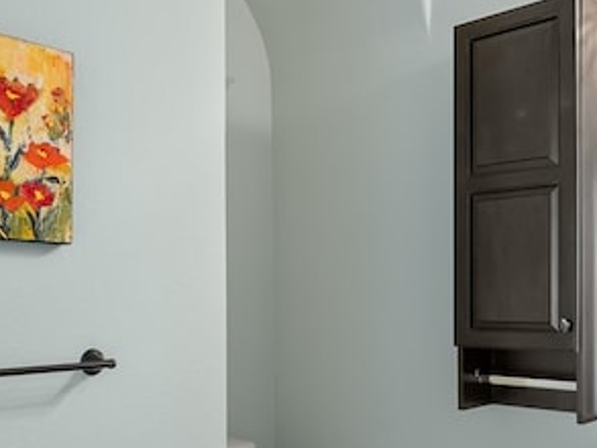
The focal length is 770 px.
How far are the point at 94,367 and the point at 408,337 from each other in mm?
1275

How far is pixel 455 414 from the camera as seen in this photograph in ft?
8.08

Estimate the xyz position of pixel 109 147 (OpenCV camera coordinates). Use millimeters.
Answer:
(-421, -166, 1749)

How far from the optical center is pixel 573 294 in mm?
1983

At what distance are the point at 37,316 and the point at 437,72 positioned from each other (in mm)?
1568

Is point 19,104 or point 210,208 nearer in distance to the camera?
point 19,104

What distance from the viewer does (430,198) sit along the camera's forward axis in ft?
8.42

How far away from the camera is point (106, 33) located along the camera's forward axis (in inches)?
69.7

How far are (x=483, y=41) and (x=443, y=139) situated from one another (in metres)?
0.40

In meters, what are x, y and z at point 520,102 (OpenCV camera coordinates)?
(0.61, -0.33, 2.14)

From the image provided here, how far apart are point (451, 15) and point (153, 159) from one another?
1236mm

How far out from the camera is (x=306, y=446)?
292 cm

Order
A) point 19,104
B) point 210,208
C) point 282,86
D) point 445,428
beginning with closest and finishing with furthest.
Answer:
1. point 19,104
2. point 210,208
3. point 445,428
4. point 282,86

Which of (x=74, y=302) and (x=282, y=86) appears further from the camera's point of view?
(x=282, y=86)

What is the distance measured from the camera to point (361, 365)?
9.02 feet

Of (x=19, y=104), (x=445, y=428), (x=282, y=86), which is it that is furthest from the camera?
(x=282, y=86)

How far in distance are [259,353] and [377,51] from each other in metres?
1.23

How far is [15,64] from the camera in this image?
5.18 ft

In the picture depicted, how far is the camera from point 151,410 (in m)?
1.77

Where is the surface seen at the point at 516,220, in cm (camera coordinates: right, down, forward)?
(61, -1, 212)

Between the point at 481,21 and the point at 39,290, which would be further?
the point at 481,21

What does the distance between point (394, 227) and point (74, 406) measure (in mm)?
1374

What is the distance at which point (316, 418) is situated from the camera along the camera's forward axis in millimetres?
2897
